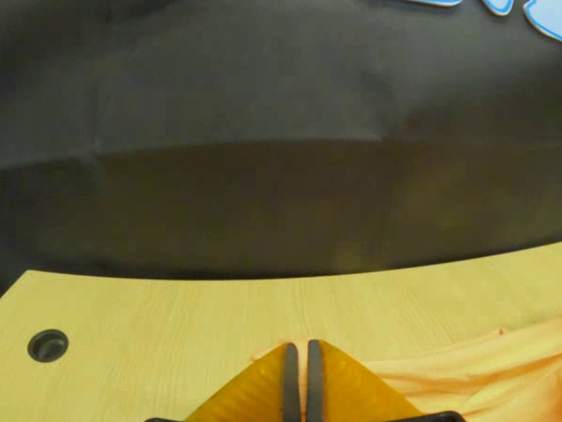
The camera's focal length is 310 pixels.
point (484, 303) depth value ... 0.29 m.
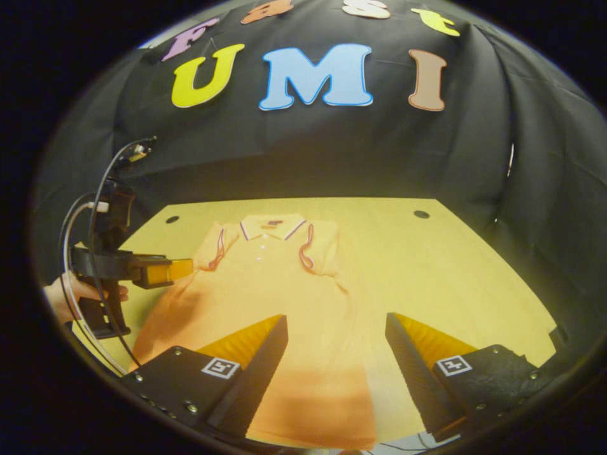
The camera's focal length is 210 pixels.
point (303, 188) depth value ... 0.69 m.
